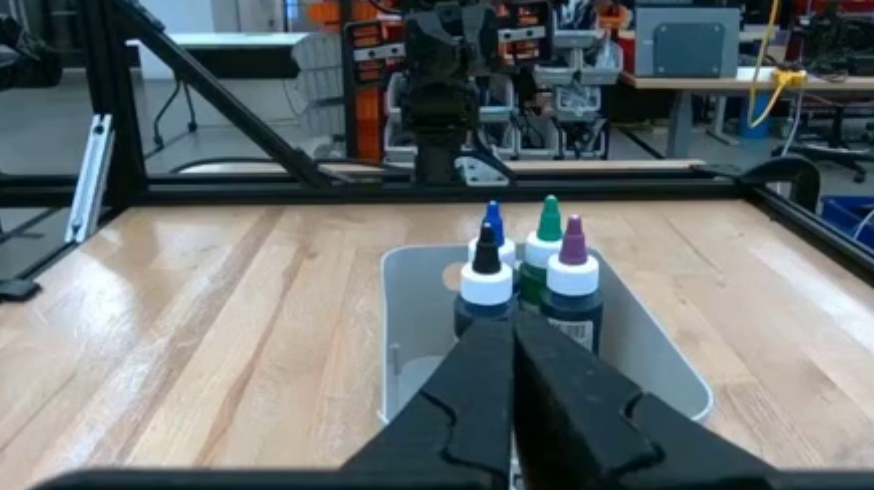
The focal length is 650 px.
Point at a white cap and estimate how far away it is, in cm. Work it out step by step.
Location: (573, 280)
Endpoints: (547, 274), (597, 277)
Span in the image = √((597 - 547)² + (277 - 274)²) = 50 px
Physical span ≈ 2.8 cm
Distance = focal length × physical span / span in the image = 650 × 2.8 / 50 = 36.4 cm
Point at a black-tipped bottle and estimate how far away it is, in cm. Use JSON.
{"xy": [485, 302], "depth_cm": 34.3}
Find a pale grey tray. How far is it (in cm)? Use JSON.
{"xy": [635, 348], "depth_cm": 34.2}
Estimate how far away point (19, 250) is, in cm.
274.1
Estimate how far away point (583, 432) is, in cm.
6.6
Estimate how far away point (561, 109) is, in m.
2.292
